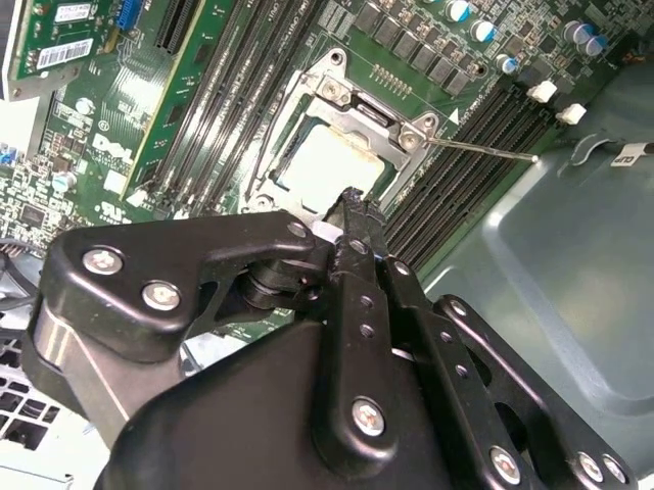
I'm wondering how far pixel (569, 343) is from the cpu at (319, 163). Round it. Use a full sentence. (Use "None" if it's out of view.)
Taking depth into account, the cpu at (319, 163) and pixel (569, 343) are 14 cm apart.

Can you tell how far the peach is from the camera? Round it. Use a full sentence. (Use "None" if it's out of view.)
None

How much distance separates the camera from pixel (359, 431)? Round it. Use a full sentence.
From the lens, pixel (359, 431) is about 6 cm away.

